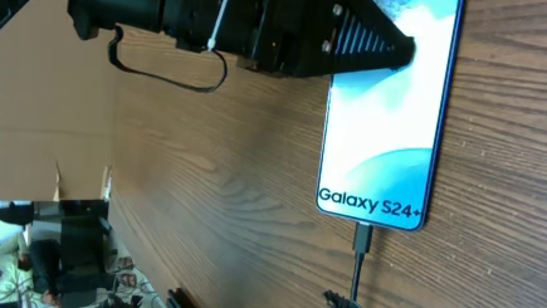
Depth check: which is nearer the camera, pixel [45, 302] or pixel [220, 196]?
pixel [220, 196]
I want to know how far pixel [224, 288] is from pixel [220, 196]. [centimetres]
10.9cm
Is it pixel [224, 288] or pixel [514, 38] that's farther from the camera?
pixel [224, 288]
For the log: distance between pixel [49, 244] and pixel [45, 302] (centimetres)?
38.1cm
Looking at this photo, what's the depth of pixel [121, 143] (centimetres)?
80.8cm
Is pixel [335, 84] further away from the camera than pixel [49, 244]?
nope
